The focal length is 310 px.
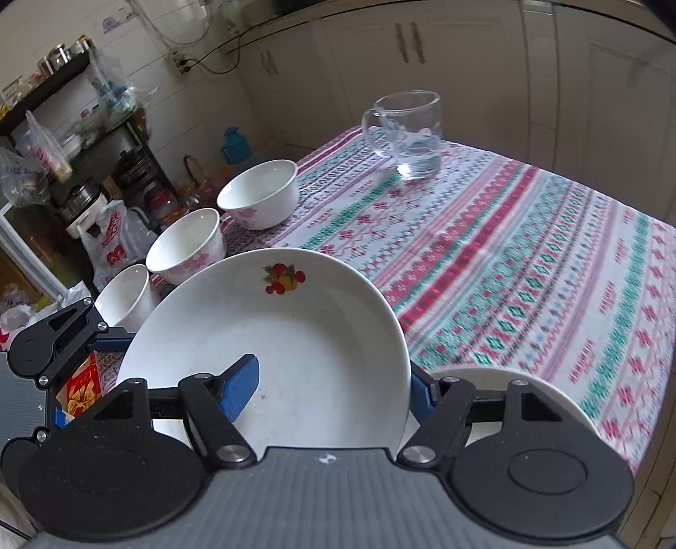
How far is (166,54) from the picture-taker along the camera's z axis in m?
1.170

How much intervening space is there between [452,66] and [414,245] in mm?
776

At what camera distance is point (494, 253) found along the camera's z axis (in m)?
0.262

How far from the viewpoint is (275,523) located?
0.127ft

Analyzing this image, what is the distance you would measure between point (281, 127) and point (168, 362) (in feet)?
5.767

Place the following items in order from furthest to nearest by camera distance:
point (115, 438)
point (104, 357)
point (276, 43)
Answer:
1. point (276, 43)
2. point (104, 357)
3. point (115, 438)

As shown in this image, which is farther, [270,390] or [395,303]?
[395,303]

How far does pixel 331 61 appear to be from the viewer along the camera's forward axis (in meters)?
1.002

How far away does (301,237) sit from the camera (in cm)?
36.2

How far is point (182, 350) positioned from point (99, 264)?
1340mm

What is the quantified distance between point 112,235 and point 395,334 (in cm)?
136.3

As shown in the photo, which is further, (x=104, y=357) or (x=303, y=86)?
(x=303, y=86)

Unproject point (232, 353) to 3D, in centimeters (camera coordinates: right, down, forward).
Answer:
(-5.8, 3.8, 18.0)

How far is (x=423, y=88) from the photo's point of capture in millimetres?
827

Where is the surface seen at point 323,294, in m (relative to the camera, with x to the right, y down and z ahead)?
(-0.003, 0.002, 0.171)

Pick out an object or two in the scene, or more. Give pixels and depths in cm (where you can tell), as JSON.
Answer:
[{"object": "glass mug", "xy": [410, 131]}, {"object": "plate", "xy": [295, 338], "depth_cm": 17.4}]

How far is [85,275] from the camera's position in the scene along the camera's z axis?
3.787 feet

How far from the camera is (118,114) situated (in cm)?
91.9
